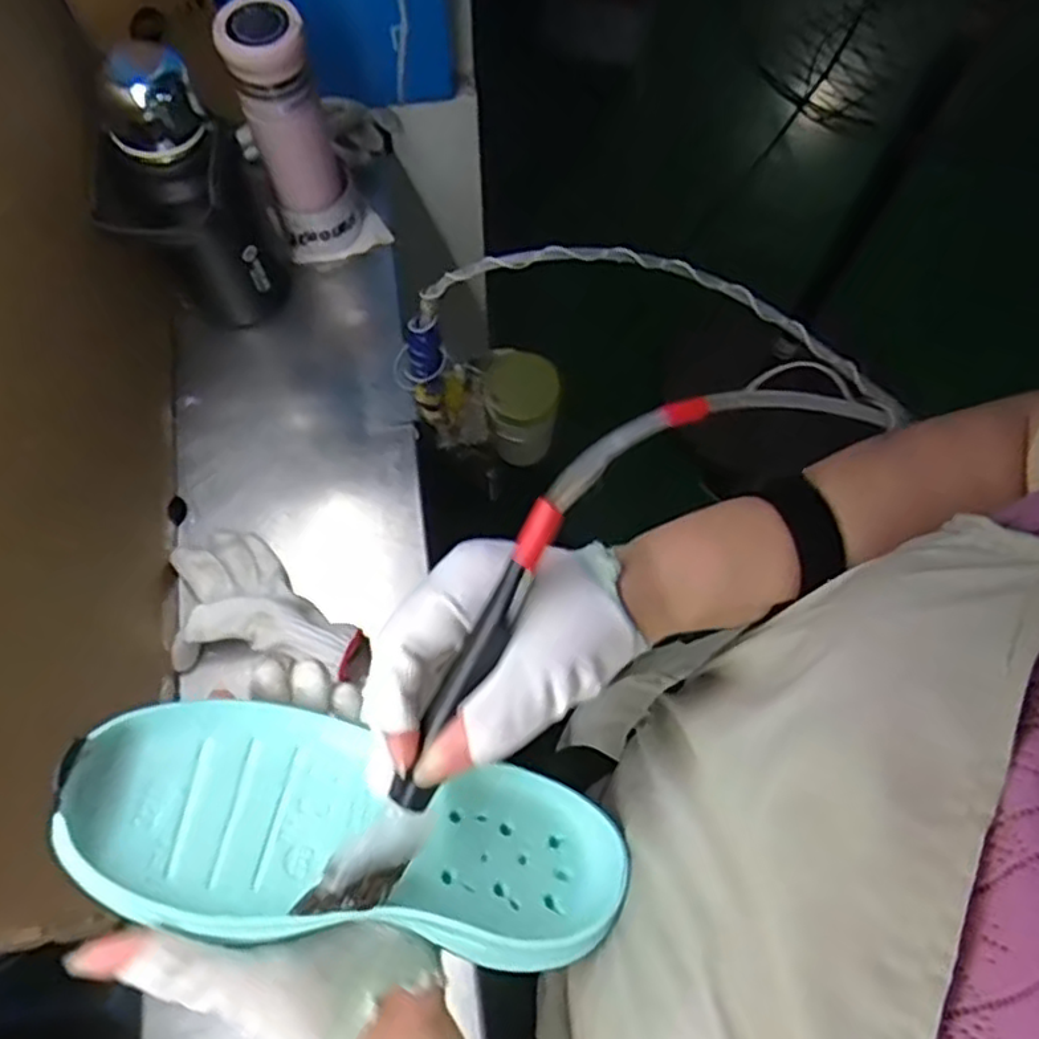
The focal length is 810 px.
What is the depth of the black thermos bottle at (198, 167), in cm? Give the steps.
Edges: (126, 41), (243, 329)
Actual span: about 25.8 cm
Span in the image = sqrt((243 - 126)^2 + (329 - 41)^2) = 311 px
Distance from the camera = focal length * actual span / span in the image = 810 * 25.8 / 311 = 67.2 cm
